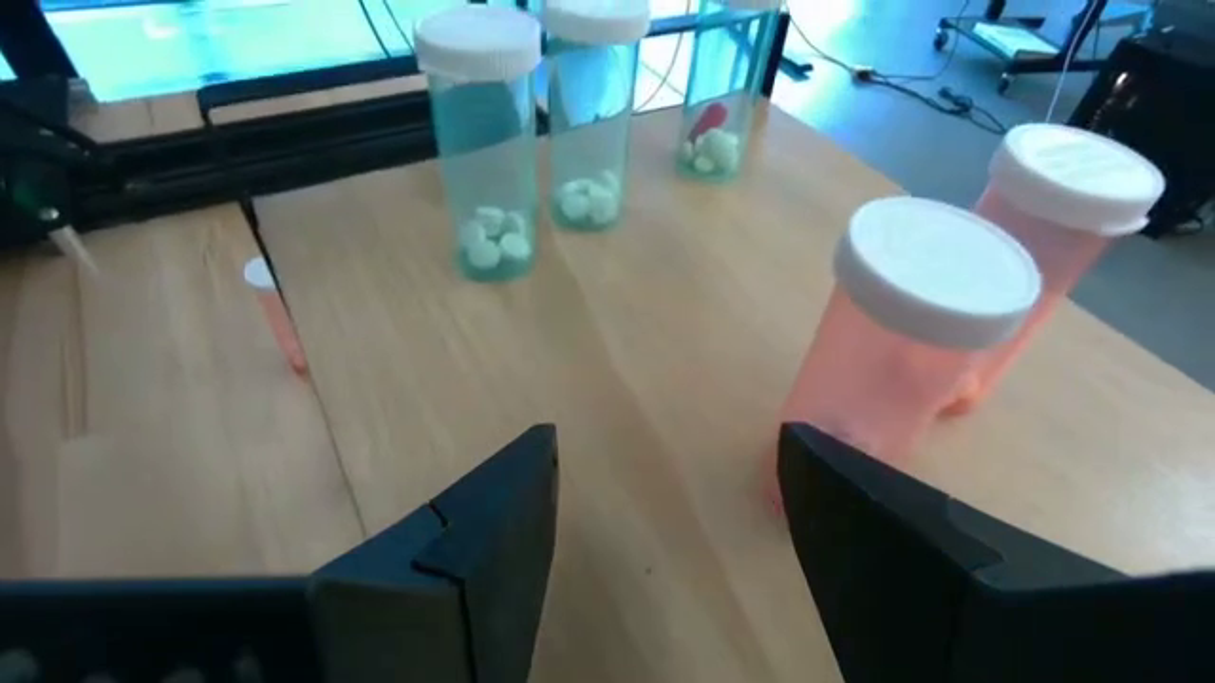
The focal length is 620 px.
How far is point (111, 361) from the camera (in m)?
0.318
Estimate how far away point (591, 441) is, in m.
0.133
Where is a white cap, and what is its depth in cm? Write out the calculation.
Pixel: (934, 272)
Endpoints: (849, 231), (1024, 318)
Apparent size = sqrt((1024 - 849)^2 + (318 - 231)^2) = 195 px
Physical size ≈ 2.5 cm
Depth = focal length * physical size / apparent size = 620 * 2.5 / 195 = 7.9 cm
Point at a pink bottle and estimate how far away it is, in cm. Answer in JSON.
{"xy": [1073, 190], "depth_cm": 10.2}
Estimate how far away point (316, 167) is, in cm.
44.0
